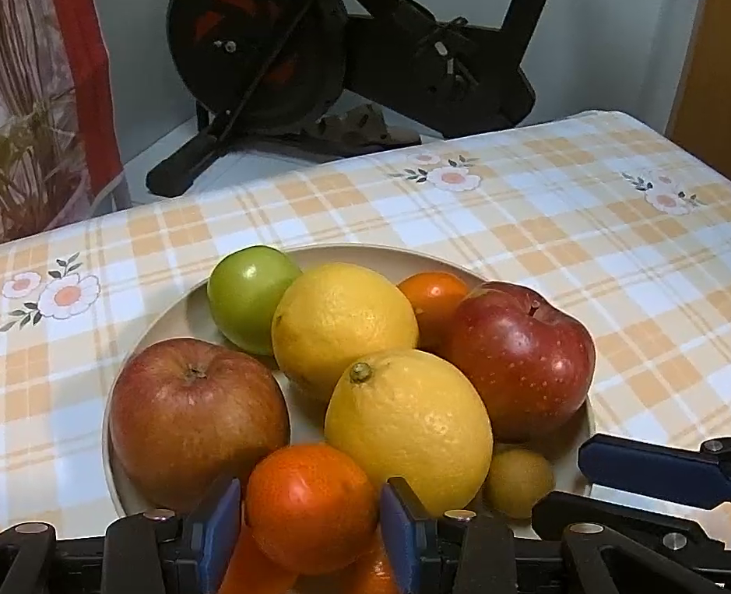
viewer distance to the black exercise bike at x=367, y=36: 114.0 centimetres.
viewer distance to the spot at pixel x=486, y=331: 21.0 centimetres.
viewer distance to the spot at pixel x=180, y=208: 37.5 centimetres.
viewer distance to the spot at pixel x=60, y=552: 8.6 centimetres.
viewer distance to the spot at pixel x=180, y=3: 119.8 centimetres.
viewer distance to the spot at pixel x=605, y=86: 125.6 centimetres.
